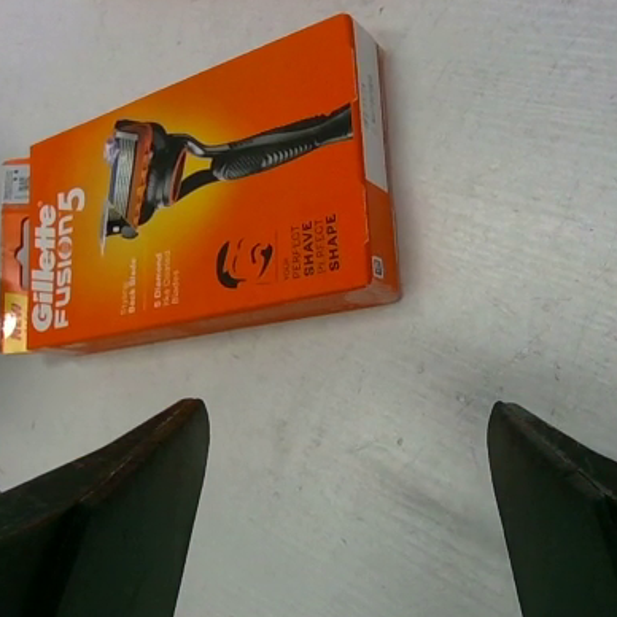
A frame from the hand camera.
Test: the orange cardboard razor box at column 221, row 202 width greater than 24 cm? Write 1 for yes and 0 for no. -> 0
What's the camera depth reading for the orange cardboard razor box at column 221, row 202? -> Somewhere near 23.6 cm.
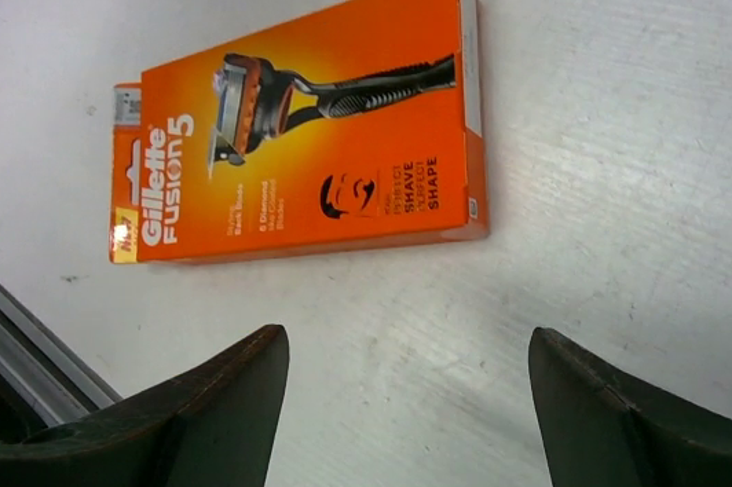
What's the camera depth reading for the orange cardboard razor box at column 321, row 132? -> Somewhere near 22.3 cm.
